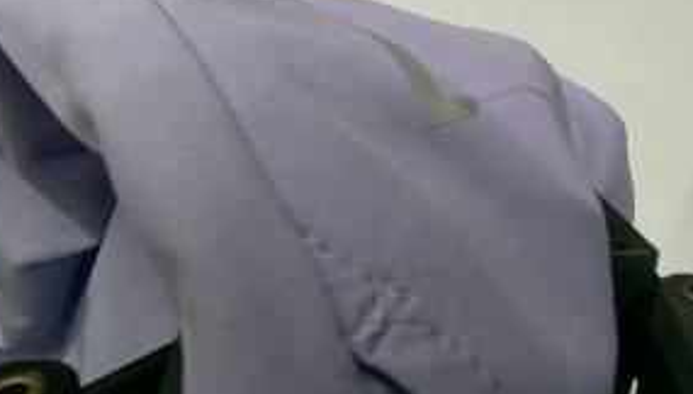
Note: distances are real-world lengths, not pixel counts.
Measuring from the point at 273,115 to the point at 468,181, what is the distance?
0.028m

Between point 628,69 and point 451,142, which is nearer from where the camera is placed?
point 451,142

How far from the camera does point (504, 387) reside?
0.205 feet

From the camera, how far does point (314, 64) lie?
0.242 feet

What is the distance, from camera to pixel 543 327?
67 millimetres

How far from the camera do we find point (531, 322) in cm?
6.6

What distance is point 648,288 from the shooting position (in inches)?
3.06

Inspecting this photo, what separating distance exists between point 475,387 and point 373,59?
4.7cm

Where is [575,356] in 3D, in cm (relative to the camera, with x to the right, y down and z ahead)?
(3.0, 2.1, 6.7)

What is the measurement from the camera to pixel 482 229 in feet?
0.229

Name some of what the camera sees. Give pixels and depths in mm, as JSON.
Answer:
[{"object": "lilac garment", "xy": [288, 210], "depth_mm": 63}]

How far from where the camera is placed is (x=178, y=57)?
0.069 metres

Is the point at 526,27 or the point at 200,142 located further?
the point at 526,27

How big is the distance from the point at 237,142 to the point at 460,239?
30 millimetres

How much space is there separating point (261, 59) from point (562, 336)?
0.179 feet

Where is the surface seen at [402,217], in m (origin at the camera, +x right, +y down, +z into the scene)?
(0.007, 0.003, 0.065)

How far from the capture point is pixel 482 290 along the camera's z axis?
0.214 feet

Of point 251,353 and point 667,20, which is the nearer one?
point 251,353
